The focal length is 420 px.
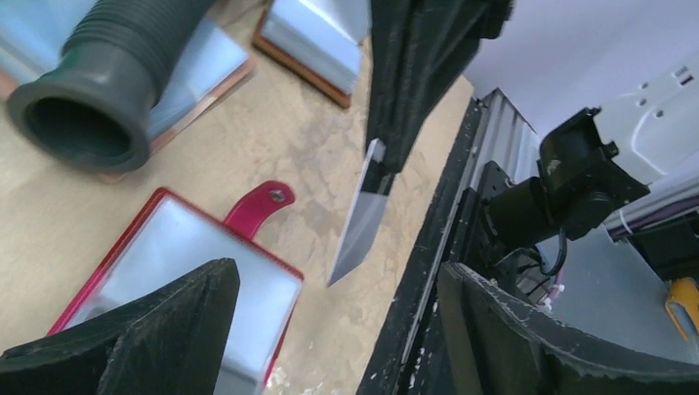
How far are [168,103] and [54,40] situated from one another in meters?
0.06

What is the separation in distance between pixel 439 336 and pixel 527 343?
0.27 meters

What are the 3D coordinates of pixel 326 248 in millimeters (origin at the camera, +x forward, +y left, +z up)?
(305, 16, -37)

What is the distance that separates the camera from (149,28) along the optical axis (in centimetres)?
21.1

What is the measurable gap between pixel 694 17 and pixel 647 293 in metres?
0.42

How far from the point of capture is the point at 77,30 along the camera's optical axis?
0.20 m

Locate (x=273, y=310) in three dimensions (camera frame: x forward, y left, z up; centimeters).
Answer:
(24.1, 4.3, -6.5)

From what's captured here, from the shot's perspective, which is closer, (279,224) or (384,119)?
(384,119)

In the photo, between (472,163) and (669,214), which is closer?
(472,163)

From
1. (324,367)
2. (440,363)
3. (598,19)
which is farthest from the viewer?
(598,19)

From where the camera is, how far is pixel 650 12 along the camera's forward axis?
1.715ft

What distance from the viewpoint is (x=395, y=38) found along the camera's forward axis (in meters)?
0.15

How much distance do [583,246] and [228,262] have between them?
0.59 m

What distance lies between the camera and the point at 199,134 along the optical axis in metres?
0.28

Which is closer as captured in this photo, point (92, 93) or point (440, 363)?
point (92, 93)

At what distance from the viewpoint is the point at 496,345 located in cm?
8.9

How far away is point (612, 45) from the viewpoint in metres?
0.56

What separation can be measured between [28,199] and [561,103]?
66.2cm

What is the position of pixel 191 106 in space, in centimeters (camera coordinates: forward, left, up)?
(27.5, 10.2, 5.9)

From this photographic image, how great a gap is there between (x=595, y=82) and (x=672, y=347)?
0.42 metres

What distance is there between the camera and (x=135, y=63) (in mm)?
198

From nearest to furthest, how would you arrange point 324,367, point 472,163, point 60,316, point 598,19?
point 60,316 < point 324,367 < point 472,163 < point 598,19

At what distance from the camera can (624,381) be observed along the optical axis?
4.7 centimetres
